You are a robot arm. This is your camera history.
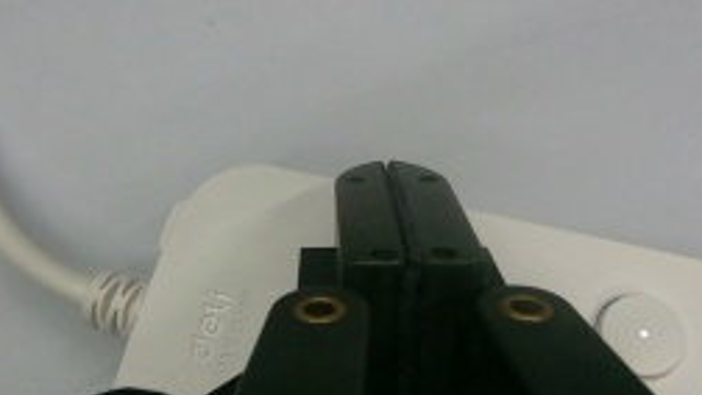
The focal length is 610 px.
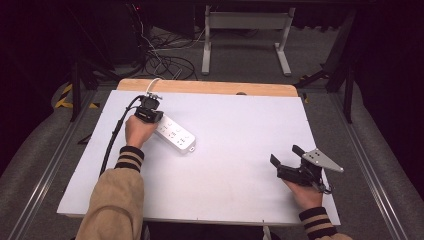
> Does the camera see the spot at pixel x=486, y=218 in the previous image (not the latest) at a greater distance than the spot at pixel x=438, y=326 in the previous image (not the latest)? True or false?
True.
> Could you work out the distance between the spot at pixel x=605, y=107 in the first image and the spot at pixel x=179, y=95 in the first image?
117mm.
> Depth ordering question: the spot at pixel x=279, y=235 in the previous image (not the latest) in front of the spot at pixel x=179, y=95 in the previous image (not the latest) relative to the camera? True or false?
True.
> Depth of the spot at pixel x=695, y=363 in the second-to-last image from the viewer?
107mm.
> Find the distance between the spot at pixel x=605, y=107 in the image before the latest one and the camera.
163mm.
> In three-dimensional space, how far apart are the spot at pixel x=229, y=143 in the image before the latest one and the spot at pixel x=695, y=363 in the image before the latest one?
121mm.
